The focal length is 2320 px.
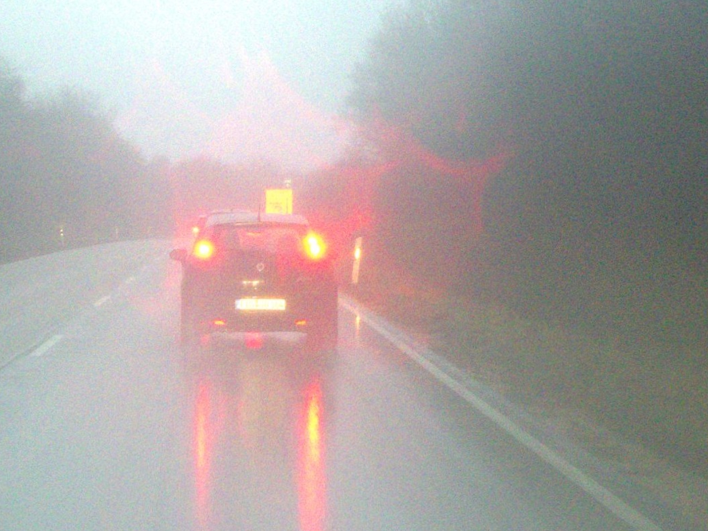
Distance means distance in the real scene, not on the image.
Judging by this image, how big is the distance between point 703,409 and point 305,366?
6.80 metres

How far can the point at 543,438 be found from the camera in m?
15.5

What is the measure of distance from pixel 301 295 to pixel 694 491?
35.2ft

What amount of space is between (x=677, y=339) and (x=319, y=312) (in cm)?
1076

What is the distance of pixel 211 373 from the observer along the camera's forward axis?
76.8 ft

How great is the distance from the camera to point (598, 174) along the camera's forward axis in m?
46.8

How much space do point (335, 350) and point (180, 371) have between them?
1.59 metres

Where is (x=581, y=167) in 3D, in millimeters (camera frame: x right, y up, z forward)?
(4580, 1957, 46874)

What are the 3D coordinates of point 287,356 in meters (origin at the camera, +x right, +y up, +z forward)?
(-0.68, -0.91, 23.40)

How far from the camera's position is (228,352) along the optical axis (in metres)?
23.4

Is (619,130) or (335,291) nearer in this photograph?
(335,291)

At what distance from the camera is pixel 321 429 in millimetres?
23383

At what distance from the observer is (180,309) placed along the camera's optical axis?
76.6 ft

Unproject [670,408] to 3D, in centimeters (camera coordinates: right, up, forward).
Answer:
(232, -104, 1714)

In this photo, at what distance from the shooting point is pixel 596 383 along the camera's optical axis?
19886mm

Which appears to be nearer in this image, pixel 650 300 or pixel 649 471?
pixel 649 471

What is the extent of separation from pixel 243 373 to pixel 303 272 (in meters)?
1.19

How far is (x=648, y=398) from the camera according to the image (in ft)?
57.1

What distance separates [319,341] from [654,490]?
1041cm

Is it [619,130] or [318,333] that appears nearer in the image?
[318,333]

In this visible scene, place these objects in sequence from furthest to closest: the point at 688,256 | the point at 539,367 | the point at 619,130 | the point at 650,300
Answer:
1. the point at 619,130
2. the point at 688,256
3. the point at 650,300
4. the point at 539,367

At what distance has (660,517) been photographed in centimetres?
1151

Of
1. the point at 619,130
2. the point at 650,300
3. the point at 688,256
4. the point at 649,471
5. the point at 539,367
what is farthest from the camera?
the point at 619,130
